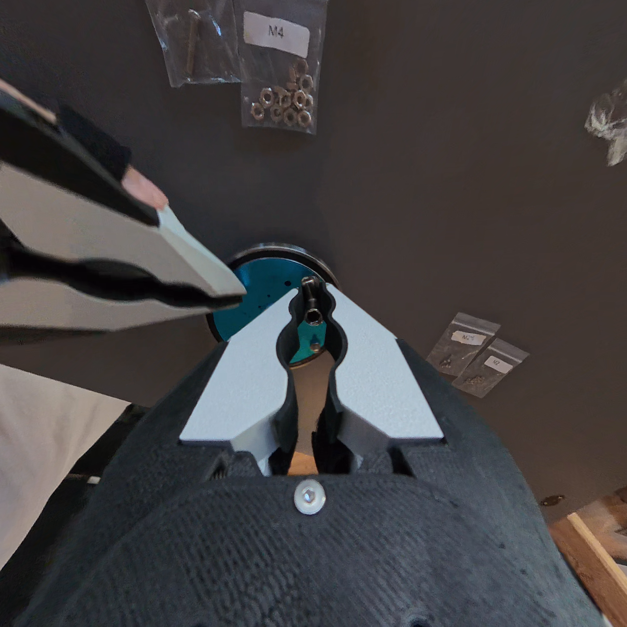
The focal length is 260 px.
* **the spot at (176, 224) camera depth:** 12 cm.
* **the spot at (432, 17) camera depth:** 13 cm.
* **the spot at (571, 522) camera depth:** 168 cm.
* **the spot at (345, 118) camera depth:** 15 cm.
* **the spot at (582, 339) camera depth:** 24 cm.
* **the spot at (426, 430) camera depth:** 7 cm.
